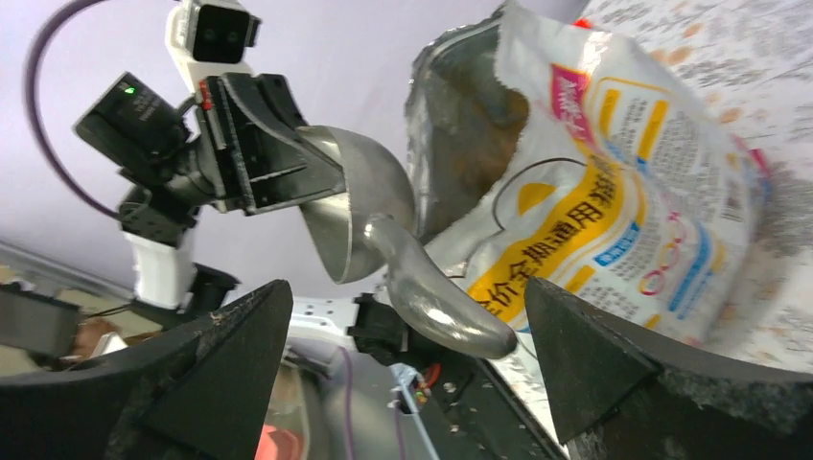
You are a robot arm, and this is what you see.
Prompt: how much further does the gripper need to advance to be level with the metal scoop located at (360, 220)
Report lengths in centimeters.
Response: 4.0 cm

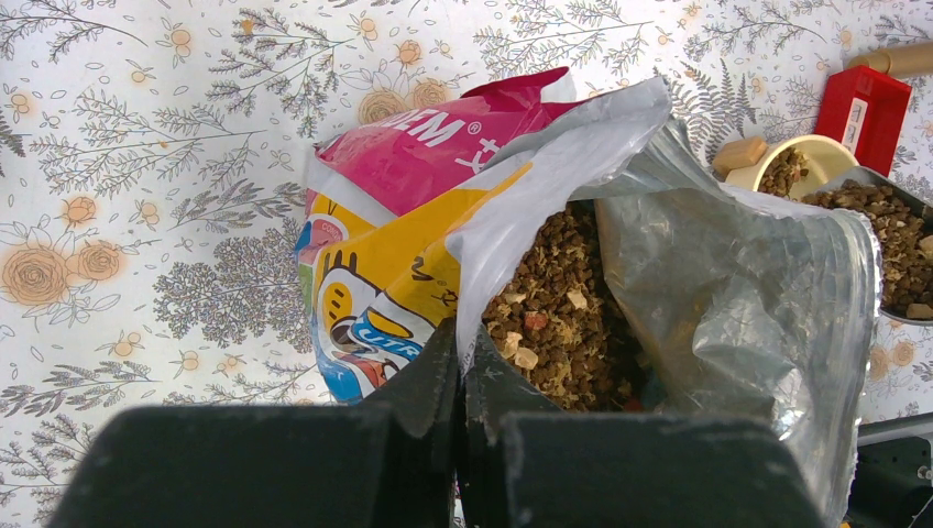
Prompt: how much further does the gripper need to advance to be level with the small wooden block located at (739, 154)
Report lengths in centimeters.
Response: 26.2 cm

